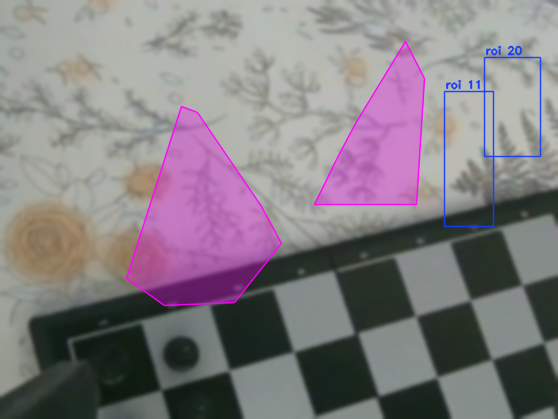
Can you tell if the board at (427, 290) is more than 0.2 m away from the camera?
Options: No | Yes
Yes
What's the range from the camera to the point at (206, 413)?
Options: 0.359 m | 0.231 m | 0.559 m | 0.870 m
0.359 m
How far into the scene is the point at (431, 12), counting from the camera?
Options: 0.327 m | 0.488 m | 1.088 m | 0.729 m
0.488 m
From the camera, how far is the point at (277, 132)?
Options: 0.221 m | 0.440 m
0.440 m
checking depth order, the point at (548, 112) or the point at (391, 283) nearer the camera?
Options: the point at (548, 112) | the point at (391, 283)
the point at (391, 283)
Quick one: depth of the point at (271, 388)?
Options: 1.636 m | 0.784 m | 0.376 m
0.376 m
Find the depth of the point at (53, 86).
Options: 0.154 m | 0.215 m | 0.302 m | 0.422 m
0.422 m
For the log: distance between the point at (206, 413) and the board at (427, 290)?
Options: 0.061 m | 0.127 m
0.127 m
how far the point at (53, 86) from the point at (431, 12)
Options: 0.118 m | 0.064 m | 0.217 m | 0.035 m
0.217 m
